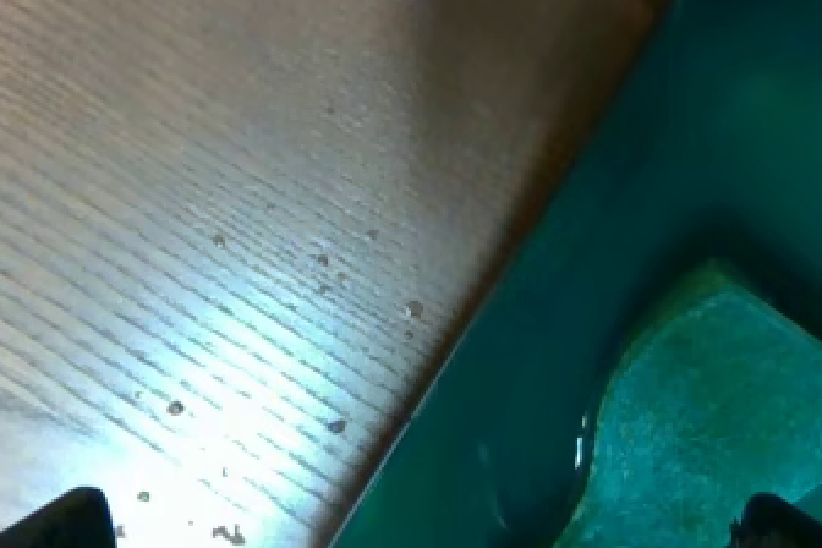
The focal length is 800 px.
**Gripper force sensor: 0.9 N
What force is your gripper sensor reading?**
My gripper force sensor reads 0.9 N.

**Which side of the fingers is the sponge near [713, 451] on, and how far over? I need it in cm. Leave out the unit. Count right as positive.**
7.5

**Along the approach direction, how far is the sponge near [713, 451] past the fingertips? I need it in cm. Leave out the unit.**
9.0

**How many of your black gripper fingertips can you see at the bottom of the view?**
I can see two black fingertips, one in each bottom corner.

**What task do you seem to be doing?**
Probably wiping crumbs off a table

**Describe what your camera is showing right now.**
A wood-grain surface with small dark specks and a bright patch of glare fills the left side. On the right is a smooth, shiny dark green surface with a straight edge, and a curved, rough-textured teal item with a yellowish side rests on it.

